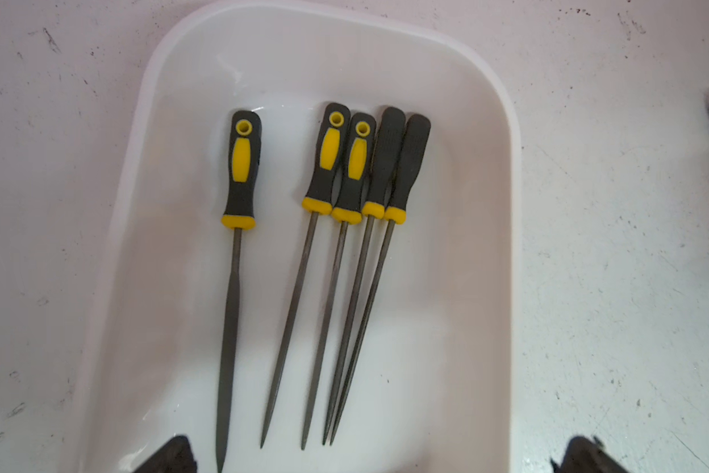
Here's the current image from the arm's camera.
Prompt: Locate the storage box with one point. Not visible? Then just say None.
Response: (508, 261)

